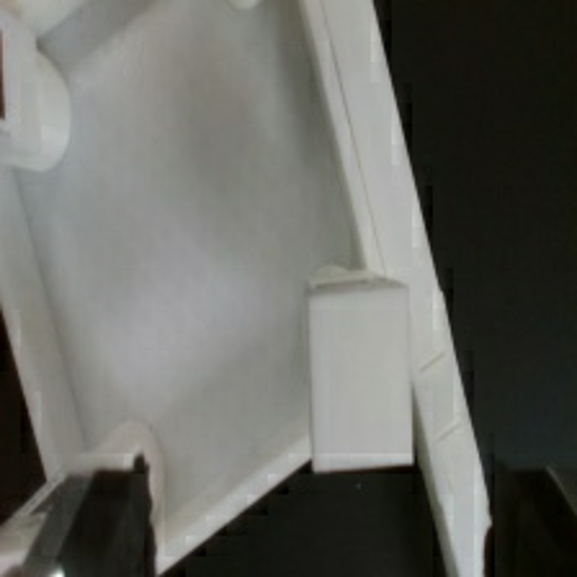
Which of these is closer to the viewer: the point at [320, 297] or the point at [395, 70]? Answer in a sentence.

The point at [320, 297] is the nearer one.

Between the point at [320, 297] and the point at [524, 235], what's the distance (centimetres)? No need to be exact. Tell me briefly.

Straight line: 15 cm.

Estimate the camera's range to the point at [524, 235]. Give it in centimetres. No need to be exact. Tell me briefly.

Somewhere near 21 cm.

